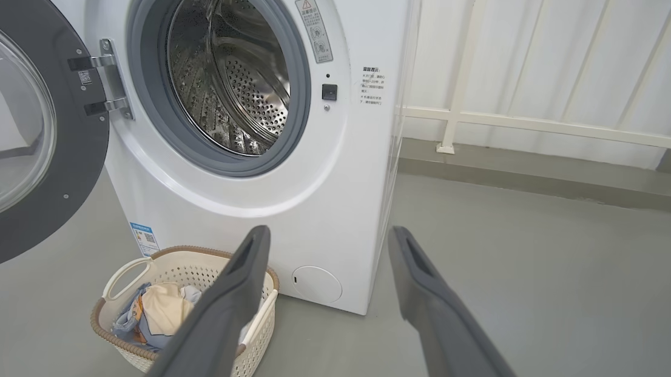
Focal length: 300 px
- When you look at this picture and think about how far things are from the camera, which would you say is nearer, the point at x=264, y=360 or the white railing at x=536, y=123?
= point at x=264, y=360
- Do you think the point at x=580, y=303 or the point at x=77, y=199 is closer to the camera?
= point at x=77, y=199
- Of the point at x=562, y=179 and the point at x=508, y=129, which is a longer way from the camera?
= point at x=508, y=129
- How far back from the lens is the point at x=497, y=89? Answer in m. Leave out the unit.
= 1.105
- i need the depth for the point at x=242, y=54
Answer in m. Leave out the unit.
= 0.745
